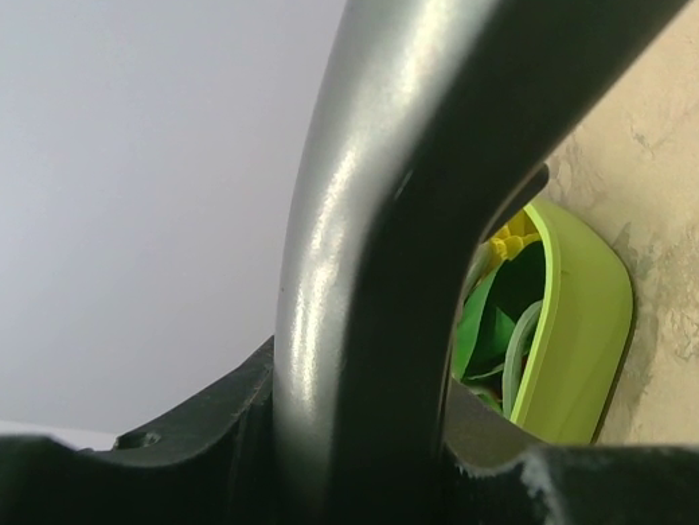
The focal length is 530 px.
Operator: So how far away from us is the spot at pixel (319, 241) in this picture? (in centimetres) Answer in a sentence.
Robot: The spot at pixel (319, 241) appears at a camera distance of 7.0 centimetres.
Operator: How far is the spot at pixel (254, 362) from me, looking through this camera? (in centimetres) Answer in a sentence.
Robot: The spot at pixel (254, 362) sits 11.5 centimetres from the camera.
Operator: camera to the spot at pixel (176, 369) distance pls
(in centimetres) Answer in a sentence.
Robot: Along the camera's viewing axis, the spot at pixel (176, 369) is 66.5 centimetres out.
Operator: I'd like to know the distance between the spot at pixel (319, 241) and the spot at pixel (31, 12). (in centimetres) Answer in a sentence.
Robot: The straight-line distance between the spot at pixel (319, 241) and the spot at pixel (31, 12) is 63.3 centimetres.
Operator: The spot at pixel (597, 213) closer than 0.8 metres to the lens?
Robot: yes
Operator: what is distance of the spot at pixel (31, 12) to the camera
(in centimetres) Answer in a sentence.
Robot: The spot at pixel (31, 12) has a depth from the camera of 55.1 centimetres.
